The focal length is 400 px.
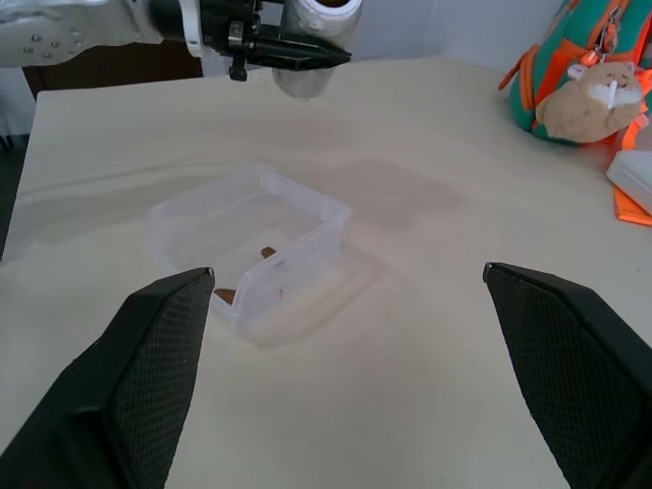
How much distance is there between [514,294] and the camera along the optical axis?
89mm

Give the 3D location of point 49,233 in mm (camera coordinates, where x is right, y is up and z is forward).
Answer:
(-229, 7, 335)

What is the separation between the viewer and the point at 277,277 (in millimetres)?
278

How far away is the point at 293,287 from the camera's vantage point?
291 mm

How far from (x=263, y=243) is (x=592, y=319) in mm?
276

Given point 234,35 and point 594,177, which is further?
point 594,177

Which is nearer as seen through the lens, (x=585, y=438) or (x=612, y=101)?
(x=585, y=438)

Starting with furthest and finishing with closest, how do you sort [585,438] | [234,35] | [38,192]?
[38,192], [234,35], [585,438]

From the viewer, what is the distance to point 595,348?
64 mm

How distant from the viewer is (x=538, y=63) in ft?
1.71

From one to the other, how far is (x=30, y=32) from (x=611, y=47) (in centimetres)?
55.4

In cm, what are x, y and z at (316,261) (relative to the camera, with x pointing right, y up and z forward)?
(-0.4, -1.4, 30.5)

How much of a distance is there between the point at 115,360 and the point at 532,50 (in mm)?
666

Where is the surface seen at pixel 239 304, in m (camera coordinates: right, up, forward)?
(-0.052, -0.039, 0.254)

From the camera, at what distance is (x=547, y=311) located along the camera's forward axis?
7.6 centimetres

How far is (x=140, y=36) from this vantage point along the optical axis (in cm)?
28.2

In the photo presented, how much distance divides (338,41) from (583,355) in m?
0.27

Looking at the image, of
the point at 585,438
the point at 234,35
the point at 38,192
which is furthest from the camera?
the point at 38,192

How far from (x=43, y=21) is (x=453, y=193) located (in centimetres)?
36.3

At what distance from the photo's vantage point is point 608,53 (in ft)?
1.47

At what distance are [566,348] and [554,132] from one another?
47.7 cm

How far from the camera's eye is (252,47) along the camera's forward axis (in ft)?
0.89

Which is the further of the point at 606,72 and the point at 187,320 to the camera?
the point at 606,72
